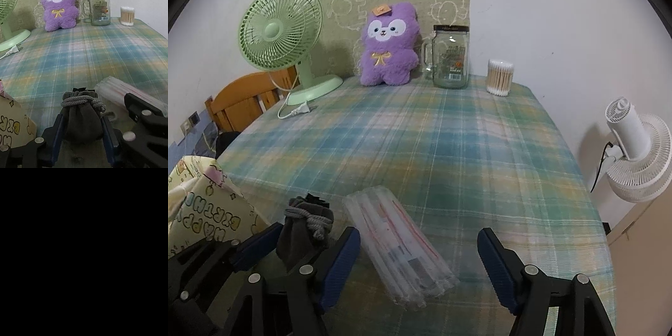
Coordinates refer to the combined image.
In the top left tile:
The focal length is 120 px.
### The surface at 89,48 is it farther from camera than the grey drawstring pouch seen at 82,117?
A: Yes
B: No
A

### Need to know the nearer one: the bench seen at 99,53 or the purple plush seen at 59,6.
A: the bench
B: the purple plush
A

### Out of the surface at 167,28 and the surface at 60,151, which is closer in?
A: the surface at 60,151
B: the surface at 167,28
A

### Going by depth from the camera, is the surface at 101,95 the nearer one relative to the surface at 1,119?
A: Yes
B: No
B

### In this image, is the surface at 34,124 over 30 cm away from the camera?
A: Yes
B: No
B

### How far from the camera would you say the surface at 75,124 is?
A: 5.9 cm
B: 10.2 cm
B

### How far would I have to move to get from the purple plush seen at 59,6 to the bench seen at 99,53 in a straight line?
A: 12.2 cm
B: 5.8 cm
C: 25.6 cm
C

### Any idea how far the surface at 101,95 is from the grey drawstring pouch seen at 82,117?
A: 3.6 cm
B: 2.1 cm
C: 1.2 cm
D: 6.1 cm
D

